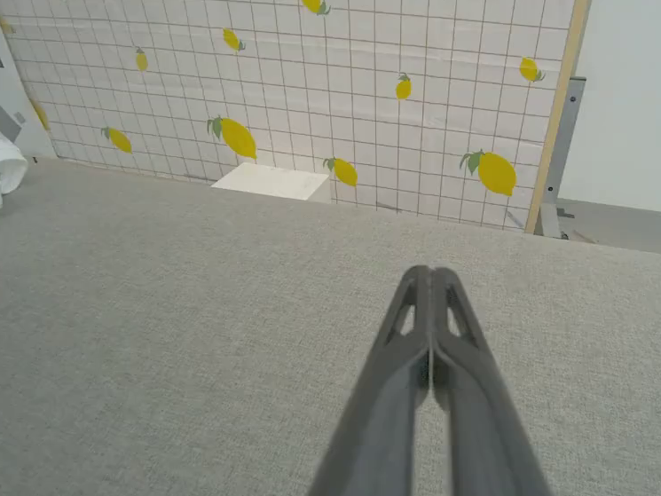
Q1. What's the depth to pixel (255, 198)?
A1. About 19.1 in

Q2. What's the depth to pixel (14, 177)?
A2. About 21.3 in

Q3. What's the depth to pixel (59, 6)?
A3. About 41.2 in

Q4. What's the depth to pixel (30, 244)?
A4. About 16.5 in

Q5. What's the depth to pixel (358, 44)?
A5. About 32.9 in

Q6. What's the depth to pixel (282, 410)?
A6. About 10.0 in

